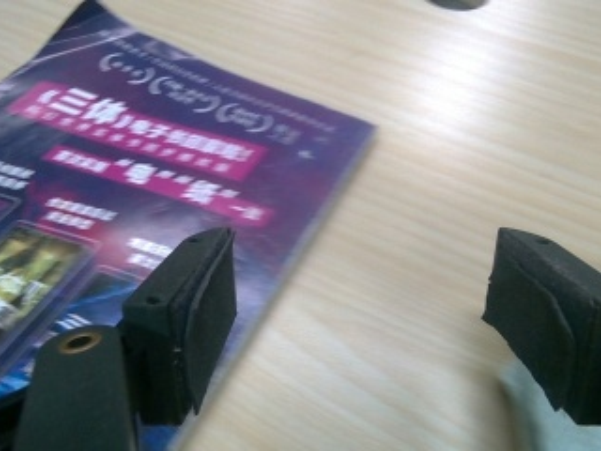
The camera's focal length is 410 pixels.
Tell me the distance from the viewpoint to point 273,151. In m, please. Tell me briefly.
0.202 metres.
camera-to-point 192,91 minus camera-to-point 207,241 (m)? Tell me briefly.
About 0.137 metres further away.
Can you tell how far point 117,134 is from the camera (m)? Tell me briefly.
0.211 metres or so.
Camera-wise, point 124,286 or point 72,373, which is closer? Tell me briefly.
Going with point 72,373.
Check: point 427,367 nearer than 0.1 metres to camera? Write 1 for yes and 0 for no.
0
Next, the distance between point 427,367 and point 117,134. In m, please. Tell me briefly.
~0.182 metres
